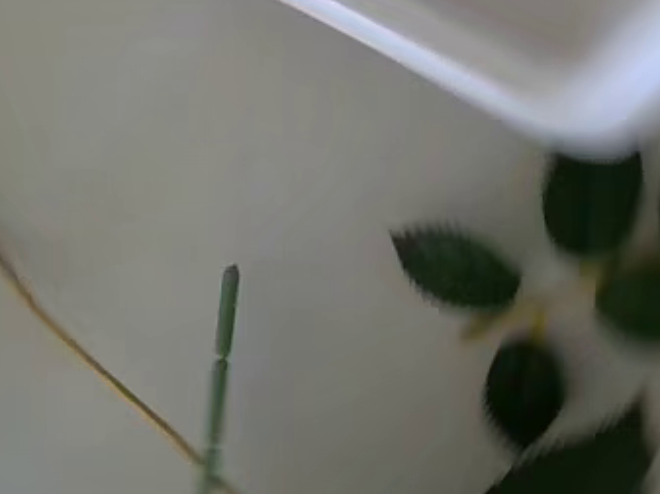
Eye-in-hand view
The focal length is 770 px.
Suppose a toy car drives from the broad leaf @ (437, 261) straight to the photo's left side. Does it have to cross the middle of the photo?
yes

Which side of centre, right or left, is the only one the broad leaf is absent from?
left

